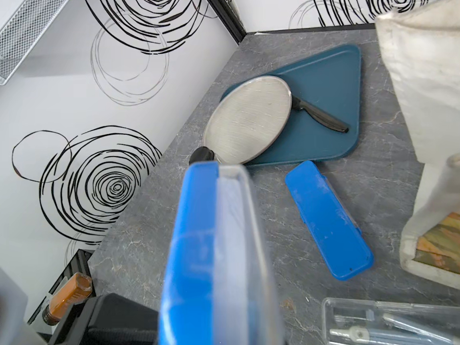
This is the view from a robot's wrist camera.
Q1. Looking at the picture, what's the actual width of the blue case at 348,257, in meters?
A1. 0.050 metres

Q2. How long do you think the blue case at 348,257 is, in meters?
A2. 0.154 metres

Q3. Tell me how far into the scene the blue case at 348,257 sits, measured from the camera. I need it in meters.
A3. 0.305 metres

